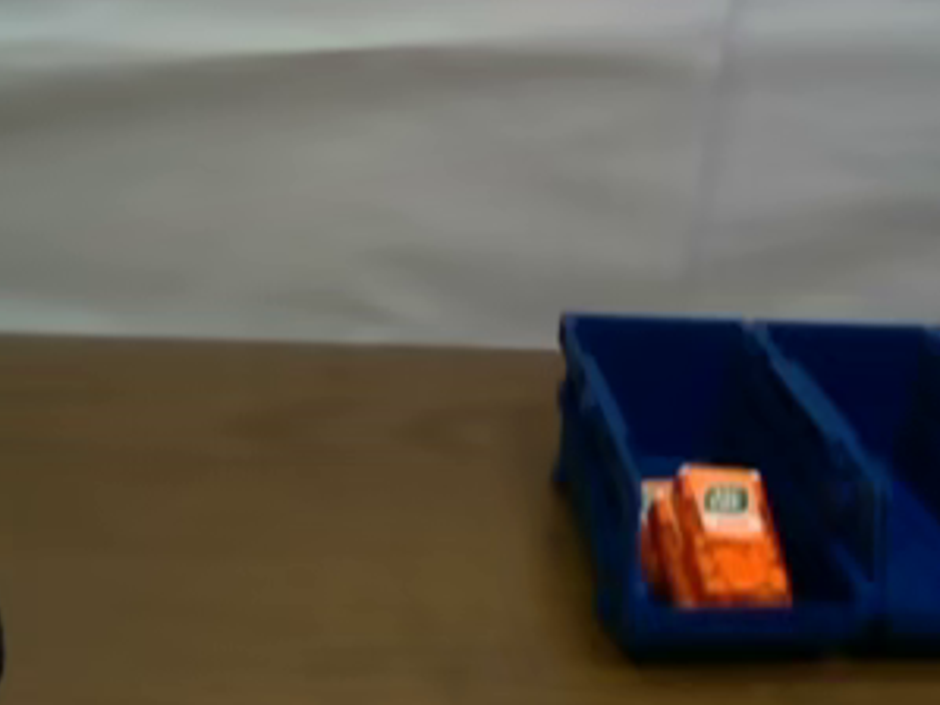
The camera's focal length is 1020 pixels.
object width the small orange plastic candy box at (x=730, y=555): 3.8 cm.
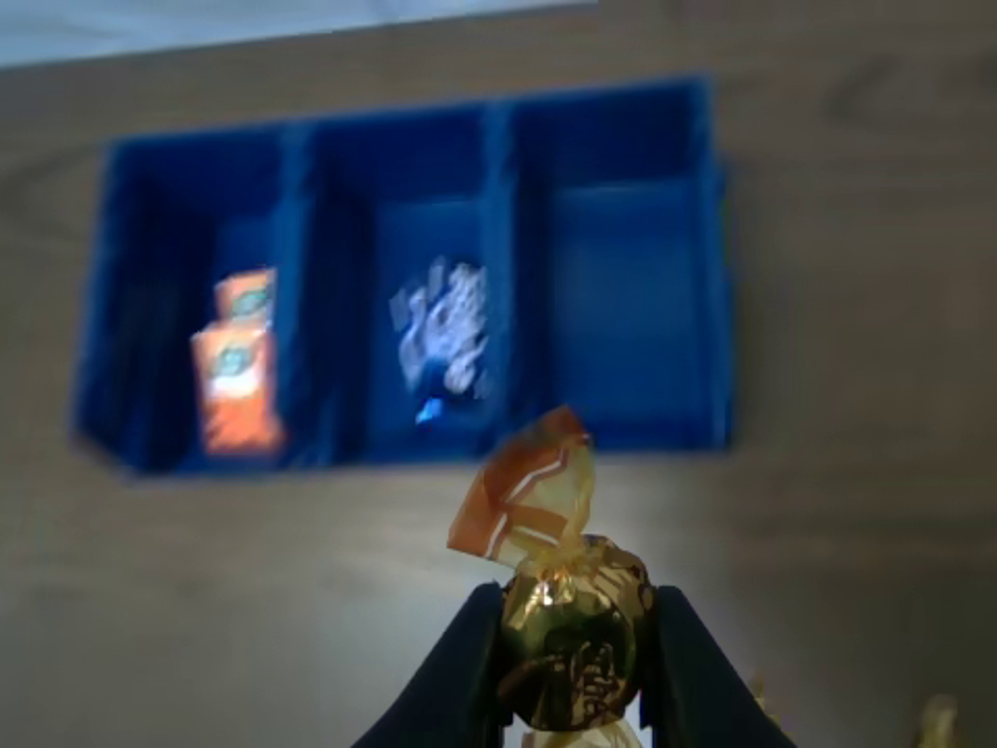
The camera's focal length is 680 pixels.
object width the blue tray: 16.7 cm.
